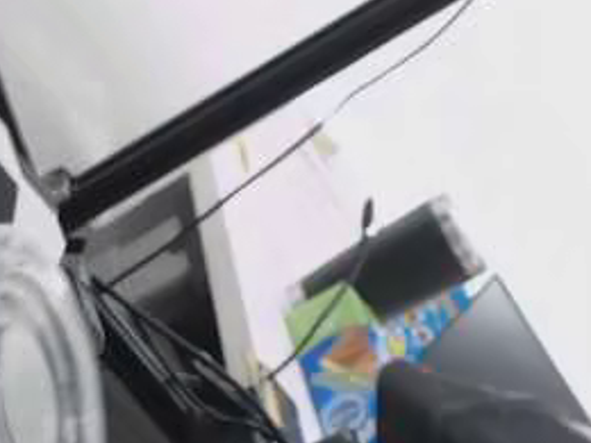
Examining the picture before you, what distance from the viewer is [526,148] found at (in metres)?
1.295

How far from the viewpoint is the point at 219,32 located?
98.4 cm

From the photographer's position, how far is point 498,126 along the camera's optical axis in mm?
1283

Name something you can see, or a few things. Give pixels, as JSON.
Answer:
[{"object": "lid", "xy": [5, 403]}]

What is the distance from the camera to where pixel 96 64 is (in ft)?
3.144

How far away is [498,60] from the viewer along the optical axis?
4.091 ft

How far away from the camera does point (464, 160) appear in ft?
4.274

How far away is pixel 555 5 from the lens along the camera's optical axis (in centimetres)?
122.1

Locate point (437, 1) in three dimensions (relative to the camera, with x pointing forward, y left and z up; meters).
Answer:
(0.717, -0.068, 0.106)

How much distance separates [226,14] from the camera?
98.0cm
